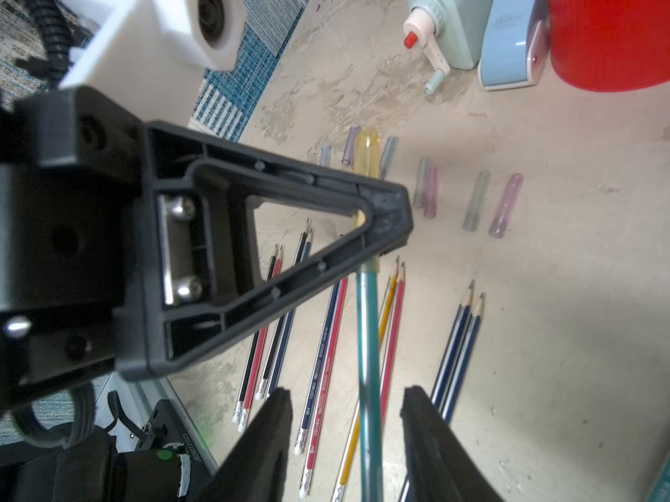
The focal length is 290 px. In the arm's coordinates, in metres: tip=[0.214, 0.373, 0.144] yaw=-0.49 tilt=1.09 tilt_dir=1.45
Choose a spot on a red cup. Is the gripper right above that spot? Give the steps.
Red cup: pixel (632, 40)
Going straight down, the gripper lands at: (459, 414)
Gap right in the image ~ 0.151 m
Gap up in the image ~ 0.189 m
Image right, in the arm's axes = (cos(yaw), sin(yaw)) = (cos(-0.49), sin(-0.49)) = (0.882, -0.471)
Image up, in the arm's axes = (-sin(yaw), cos(yaw)) = (0.471, 0.882)
Move = gap right * image right + gap up * image up = 0.151 * (0.882, -0.471) + 0.189 * (0.471, 0.882) = (0.222, 0.096) m
Target = tip + move = (0.214, 0.373) + (0.222, 0.096) = (0.436, 0.469) m
Length of the move = sqrt(0.222**2 + 0.096**2) = 0.242 m
Lined up (within 0.02 m)? 0.242 >= 0.02, so no
